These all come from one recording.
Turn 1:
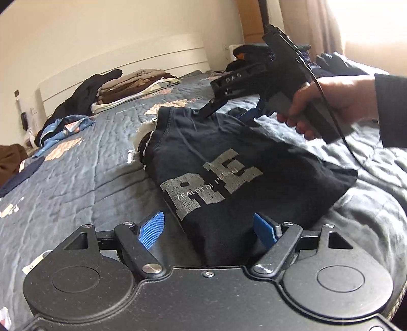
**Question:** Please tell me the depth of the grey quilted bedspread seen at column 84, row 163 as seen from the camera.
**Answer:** 46.1 centimeters

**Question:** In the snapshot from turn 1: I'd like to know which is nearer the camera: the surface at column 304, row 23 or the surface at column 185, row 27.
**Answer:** The surface at column 304, row 23

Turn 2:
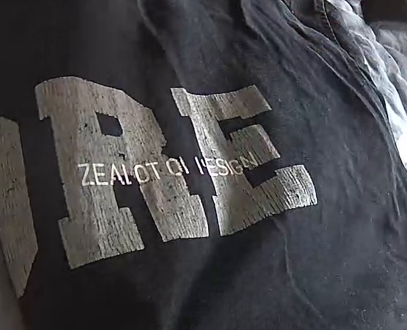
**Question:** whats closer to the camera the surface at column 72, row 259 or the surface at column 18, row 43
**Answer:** The surface at column 72, row 259

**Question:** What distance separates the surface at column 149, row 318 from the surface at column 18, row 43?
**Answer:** 12.8 centimeters

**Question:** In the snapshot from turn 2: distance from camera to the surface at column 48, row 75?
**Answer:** 17.8 centimeters

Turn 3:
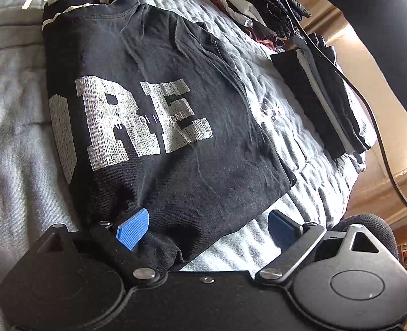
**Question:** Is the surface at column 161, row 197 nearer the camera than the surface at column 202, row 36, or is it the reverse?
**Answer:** The surface at column 161, row 197

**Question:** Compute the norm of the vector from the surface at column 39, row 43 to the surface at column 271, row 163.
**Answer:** 30.5 centimeters

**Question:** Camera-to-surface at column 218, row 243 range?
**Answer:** 18.6 centimeters

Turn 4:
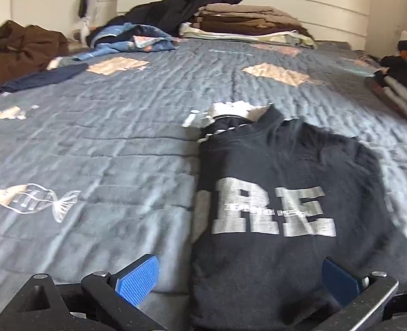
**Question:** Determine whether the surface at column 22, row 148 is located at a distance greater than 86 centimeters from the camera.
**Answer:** No

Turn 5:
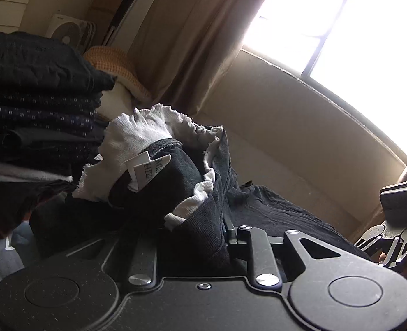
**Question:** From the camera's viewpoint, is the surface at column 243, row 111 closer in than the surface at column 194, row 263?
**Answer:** No

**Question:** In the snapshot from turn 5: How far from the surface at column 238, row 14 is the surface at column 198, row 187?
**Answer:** 86.9 centimeters

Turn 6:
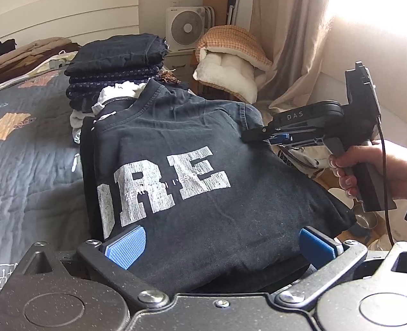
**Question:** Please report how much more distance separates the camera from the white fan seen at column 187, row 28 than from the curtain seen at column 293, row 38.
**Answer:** 60.7 centimeters

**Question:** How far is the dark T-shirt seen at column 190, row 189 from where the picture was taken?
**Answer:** 27.6 centimeters

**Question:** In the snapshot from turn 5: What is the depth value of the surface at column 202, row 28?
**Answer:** 78.1 centimeters

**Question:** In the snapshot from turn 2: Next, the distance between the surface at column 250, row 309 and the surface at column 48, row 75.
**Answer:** 12.5 centimeters

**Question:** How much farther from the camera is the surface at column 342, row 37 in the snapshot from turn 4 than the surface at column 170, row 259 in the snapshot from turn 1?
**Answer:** 127.2 centimeters

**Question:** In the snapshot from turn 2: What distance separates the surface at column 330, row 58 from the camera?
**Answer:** 28.1 centimeters

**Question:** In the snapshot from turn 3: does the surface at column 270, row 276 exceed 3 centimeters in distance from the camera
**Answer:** Yes

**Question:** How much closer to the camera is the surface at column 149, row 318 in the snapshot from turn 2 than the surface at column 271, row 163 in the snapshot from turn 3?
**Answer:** 10.6 centimeters

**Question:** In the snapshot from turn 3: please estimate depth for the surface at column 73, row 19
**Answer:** 14.4 centimeters

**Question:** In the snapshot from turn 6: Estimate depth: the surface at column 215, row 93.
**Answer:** 143.8 centimeters

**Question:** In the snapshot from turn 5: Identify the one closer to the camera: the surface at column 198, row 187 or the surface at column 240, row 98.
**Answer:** The surface at column 198, row 187

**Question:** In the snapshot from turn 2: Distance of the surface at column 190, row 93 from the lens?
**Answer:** 22.5 centimeters

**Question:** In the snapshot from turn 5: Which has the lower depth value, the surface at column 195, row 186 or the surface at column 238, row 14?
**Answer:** The surface at column 195, row 186

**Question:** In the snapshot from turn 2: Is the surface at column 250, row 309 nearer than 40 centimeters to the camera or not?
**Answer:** Yes

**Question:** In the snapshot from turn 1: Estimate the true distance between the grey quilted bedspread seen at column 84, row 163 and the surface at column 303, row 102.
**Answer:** 54.0 centimeters

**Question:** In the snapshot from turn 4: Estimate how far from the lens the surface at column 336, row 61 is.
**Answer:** 106.8 centimeters

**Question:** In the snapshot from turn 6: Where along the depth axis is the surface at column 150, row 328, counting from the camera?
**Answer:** 5.1 centimeters

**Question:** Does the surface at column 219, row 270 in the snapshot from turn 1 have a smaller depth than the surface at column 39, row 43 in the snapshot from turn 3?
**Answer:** Yes

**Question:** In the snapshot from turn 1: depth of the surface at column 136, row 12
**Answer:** 131.7 centimeters

